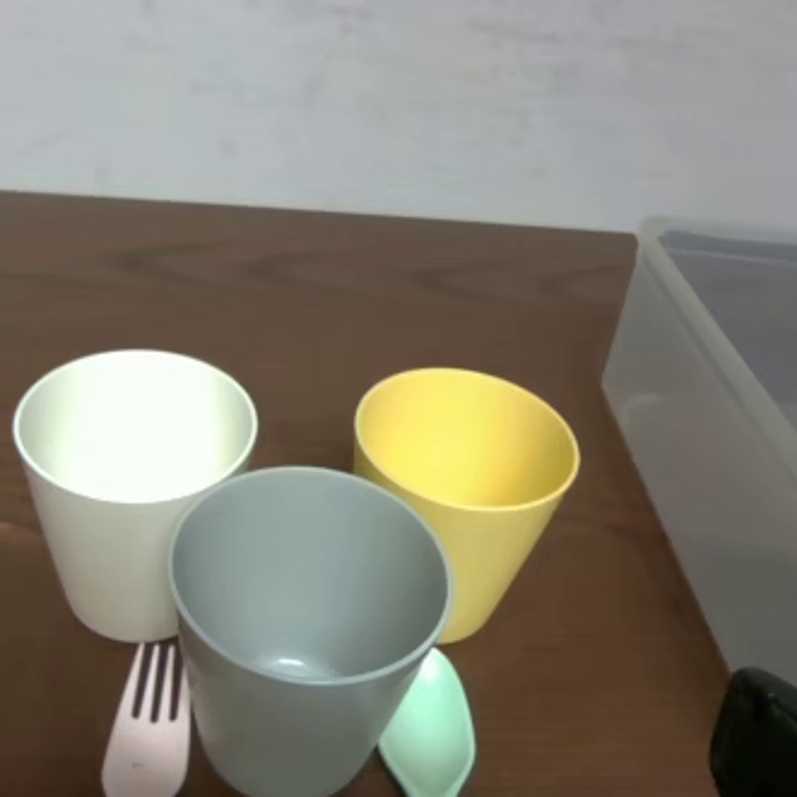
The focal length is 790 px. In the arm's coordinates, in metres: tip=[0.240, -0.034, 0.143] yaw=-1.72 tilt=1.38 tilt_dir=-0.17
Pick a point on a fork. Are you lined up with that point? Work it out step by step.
Fork: at (140, 774)
Going straight down, the gripper lands: below the image
Gap right in the image ≈ -0.039 m
Gap up in the image ≈ 0.073 m
Image right, in the arm's axes = (cos(yaw), sin(yaw)) = (cos(-1.72), sin(-1.72)) = (-0.149, -0.989)
Image up, in the arm's axes = (-sin(yaw), cos(yaw)) = (0.989, -0.149)
Move = gap right · image right + gap up · image up = -0.039 · (-0.149, -0.989) + 0.073 · (0.989, -0.149) = (0.078, 0.028) m
New position = tip + move = (0.240, -0.034) + (0.078, 0.028) = (0.318, -0.006) m
Distance to move = √(0.078² + 0.028²) = 0.083 m
Lined up (within 0.02 m)? 0.083 ≥ 0.02, so no
